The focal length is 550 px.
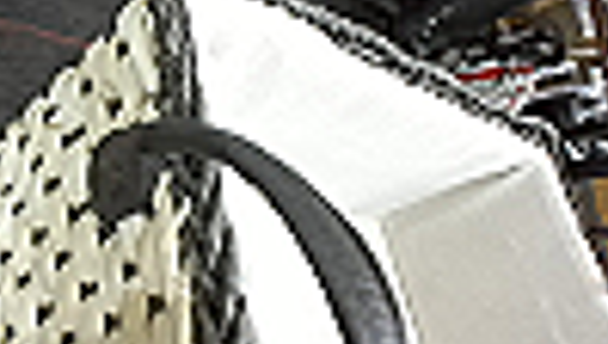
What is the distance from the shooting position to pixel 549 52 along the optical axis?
1875 mm

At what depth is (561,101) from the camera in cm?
357.2

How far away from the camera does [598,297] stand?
440 millimetres

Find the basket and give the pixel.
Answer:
(89,267)

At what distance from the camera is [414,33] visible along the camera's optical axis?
1.771 metres

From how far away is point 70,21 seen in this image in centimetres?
111.9

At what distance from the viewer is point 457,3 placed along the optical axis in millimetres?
1669

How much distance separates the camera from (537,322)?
0.461 meters

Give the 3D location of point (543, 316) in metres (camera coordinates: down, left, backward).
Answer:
(0.114, -0.188, -0.458)

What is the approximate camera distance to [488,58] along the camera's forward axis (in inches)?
77.95
